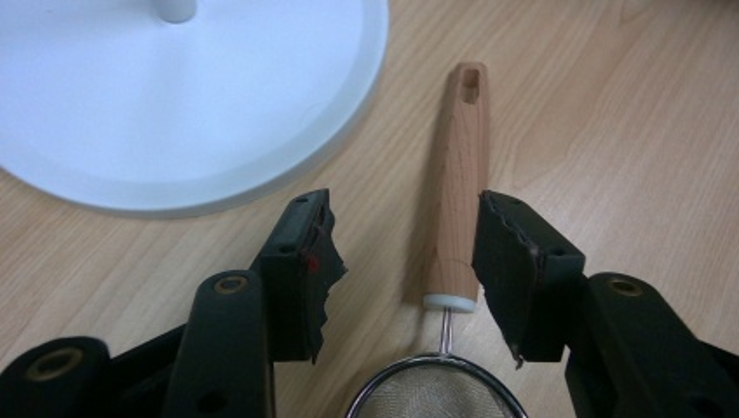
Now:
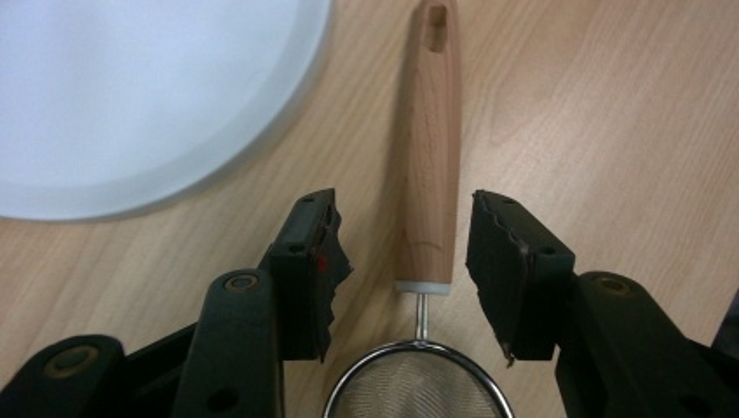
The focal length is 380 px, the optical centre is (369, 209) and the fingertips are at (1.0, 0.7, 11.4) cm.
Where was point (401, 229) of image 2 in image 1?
[432, 248]
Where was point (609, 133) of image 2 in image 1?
[619, 188]
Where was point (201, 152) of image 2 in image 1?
[257, 165]
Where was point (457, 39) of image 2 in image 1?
[487, 96]
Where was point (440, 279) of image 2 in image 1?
[466, 294]
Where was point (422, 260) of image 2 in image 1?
[450, 275]
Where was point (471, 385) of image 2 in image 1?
[490, 400]
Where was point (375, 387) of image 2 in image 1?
[395, 401]
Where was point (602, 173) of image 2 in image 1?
[613, 222]
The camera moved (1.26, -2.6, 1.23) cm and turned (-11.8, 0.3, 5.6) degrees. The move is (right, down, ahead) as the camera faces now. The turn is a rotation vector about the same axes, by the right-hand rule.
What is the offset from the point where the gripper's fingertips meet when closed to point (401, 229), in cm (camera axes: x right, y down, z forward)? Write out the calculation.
Match in image 1: (432, 248)
Lens distortion: small
Corrected for the turn = (432, 248) rotated by (11.8, -0.3, -5.6) degrees = (430, 163)
Parallax in y = 163 - 229 = -66 px
Pixels from centre = 163 - 209 = -46 px
Depth = (focal length * move down - pixels from centre * move ahead) / parallax = (380 * (-2.6) - (-46) * 1.23) / (-66) = (-988 - (-56.58)) / (-66) = -931.42 / (-66) = 14.1 cm
Right of the camera = (x - centre x) * depth / focal length = (401 - 369) * 14.1 / 380 = 1.2 cm
Down from the camera = (y - centre y) * depth / focal length = (229 - 209) * 14.1 / 380 = 0.7 cm
Offset = (right, down, depth) - fingertips = (1.2, 0.7, 14.1) - (1.0, 0.7, 11.4) = (0.2, 0.0, 2.7) cm
Between the fingers? no
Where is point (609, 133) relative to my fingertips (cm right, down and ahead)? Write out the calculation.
Match in image 1: (619, 188)
Lens distortion: small
Corrected for the turn = (619, 188) rotated by (11.8, -0.3, -5.6) degrees = (619, 82)
Parallax in y = 82 - 133 = -51 px
Pixels from centre = 82 - 209 = -127 px
Depth = (focal length * move down - pixels from centre * move ahead) / parallax = (380 * (-2.6) - (-127) * 1.23) / (-51) = (-988 - (-156.21)) / (-51) = -831.79 / (-51) = 16.3 cm
Right of the camera = (x - centre x) * depth / focal length = (609 - 369) * 16.3 / 380 = 10.3 cm
Down from the camera = (y - centre y) * depth / focal length = (133 - 209) * 16.3 / 380 = -3.3 cm
Offset = (right, down, depth) - fingertips = (10.3, -3.3, 16.3) - (1.0, 0.7, 11.4) = (9.3, -4.0, 4.9) cm
Between the fingers? no
